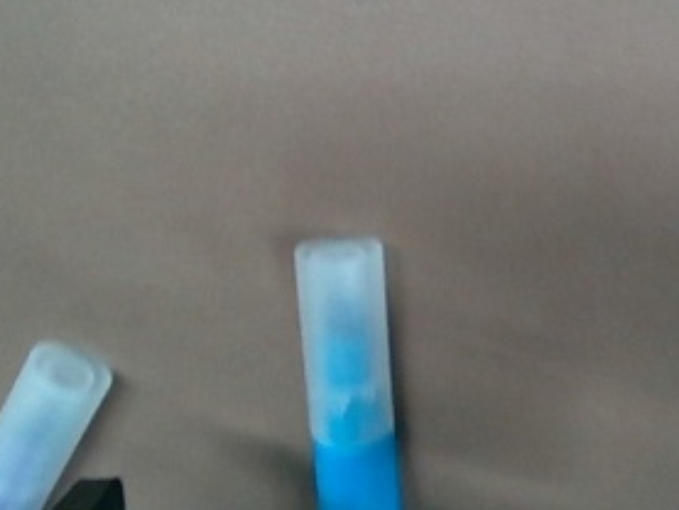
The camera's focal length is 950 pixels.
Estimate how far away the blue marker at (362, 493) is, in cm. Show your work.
True span: about 1.5 cm
Opposite edges: (319, 497), (397, 491)
Apparent span = sqrt((397 - 319)^2 + (497 - 491)^2) = 78 px
Distance from the camera = focal length * true span / apparent span = 950 * 1.5 / 78 = 18.3 cm
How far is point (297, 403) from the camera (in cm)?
18.1
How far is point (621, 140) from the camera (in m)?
0.166
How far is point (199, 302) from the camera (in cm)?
17.8
